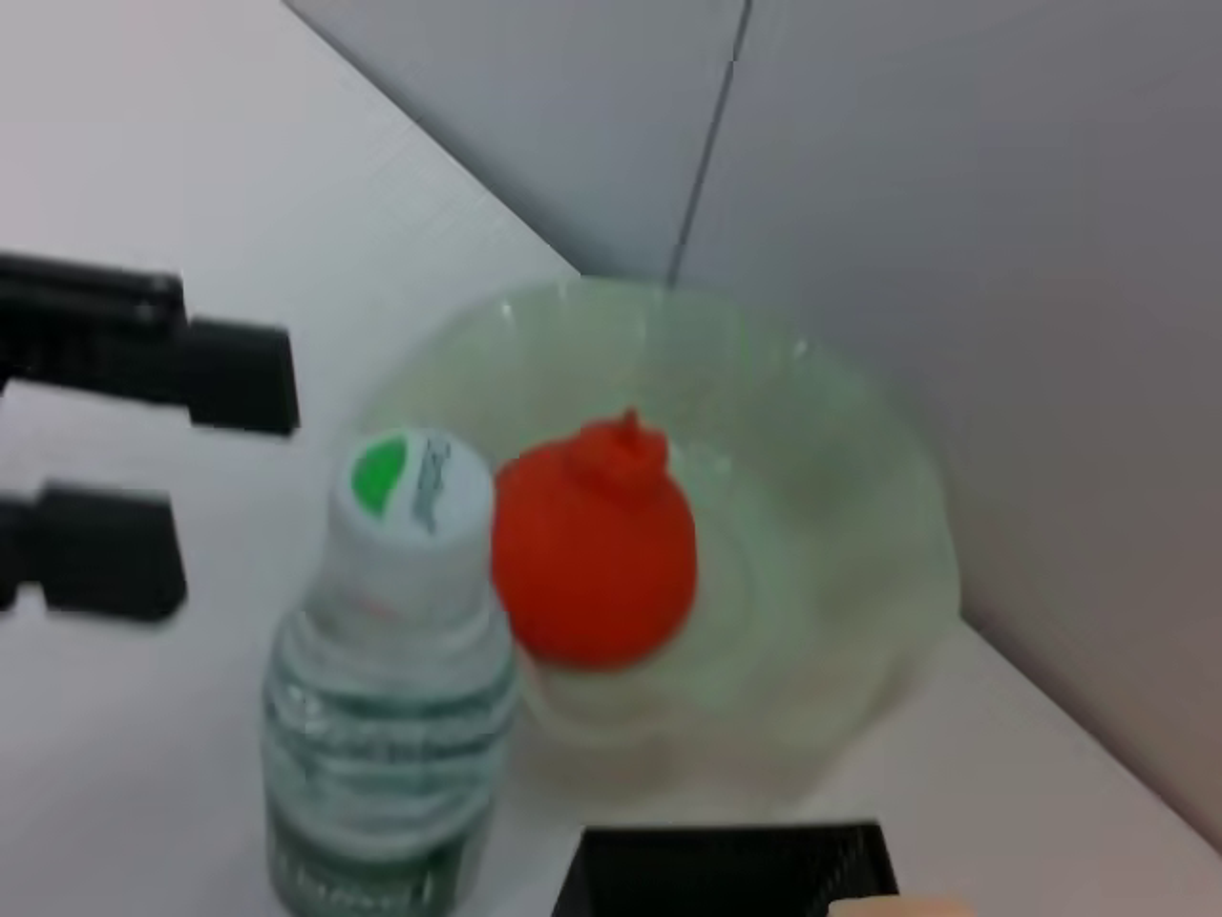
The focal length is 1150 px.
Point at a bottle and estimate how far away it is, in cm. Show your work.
Location: (388, 686)
Edges: (266, 673), (514, 673)
Span in pixels = 514 - 266 = 248 px
Physical span ~ 5.4 cm
Depth = focal length * physical span / span in pixels = 1150 * 5.4 / 248 = 25.0 cm
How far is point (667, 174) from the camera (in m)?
0.525
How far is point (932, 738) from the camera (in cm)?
42.1
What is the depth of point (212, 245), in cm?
53.3
